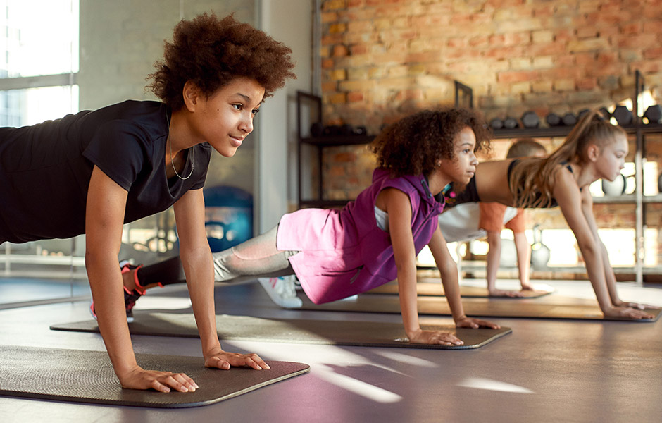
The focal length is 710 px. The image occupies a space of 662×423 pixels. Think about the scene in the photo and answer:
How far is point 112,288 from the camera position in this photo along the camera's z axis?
4.62 ft

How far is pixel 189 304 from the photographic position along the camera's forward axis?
3.51m

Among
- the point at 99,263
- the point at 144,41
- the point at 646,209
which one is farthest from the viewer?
the point at 646,209

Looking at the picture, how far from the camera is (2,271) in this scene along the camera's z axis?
10.7 ft

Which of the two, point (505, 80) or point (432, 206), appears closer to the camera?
point (432, 206)

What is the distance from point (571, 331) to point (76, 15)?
2.83 meters

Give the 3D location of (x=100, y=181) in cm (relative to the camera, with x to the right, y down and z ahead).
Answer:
(-45, -6, 139)

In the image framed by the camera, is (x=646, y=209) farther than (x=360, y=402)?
Yes

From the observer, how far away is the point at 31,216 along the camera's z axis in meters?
1.57

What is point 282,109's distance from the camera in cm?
539

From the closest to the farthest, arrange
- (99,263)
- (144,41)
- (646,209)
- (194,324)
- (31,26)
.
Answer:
1. (99,263)
2. (194,324)
3. (31,26)
4. (144,41)
5. (646,209)

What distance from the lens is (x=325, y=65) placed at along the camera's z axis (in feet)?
19.6

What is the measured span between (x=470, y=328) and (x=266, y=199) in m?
2.95

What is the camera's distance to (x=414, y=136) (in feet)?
7.59

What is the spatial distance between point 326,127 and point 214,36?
4049 mm

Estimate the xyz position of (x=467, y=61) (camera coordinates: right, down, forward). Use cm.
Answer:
(106, -117, 550)

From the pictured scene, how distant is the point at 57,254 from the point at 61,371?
2.05 m

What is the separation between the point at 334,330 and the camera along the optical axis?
253 centimetres

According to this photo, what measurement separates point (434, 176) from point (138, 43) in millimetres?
2395

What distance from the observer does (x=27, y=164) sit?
1517 mm

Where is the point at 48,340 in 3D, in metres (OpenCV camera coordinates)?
(-0.93, 0.42, 2.33)

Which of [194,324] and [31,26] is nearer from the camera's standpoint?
[194,324]

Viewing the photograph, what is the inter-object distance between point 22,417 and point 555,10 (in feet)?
16.2
